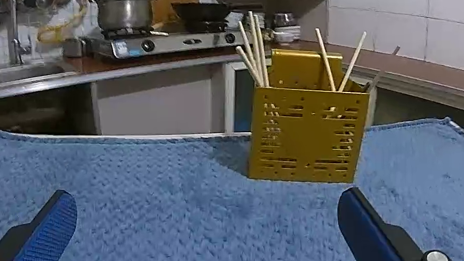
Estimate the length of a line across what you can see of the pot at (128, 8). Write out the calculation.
Real size ≈ 23.3 cm
Opposite edges: (97, 11), (152, 8)
Size in the image = √((152 − 97)² + (11 − 8)²) = 55 px
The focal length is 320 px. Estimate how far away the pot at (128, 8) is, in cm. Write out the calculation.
Distance from the camera = focal length × real size ÷ size in the image = 320 × 23.3 ÷ 55 = 135.6 cm
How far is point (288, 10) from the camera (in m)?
2.076
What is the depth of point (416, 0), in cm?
139.8
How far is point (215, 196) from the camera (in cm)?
38.8
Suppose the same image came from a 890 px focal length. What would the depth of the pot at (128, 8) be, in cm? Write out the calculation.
Distance from the camera = focal length × real size ÷ size in the image = 890 × 23.3 ÷ 55 = 377.0 cm
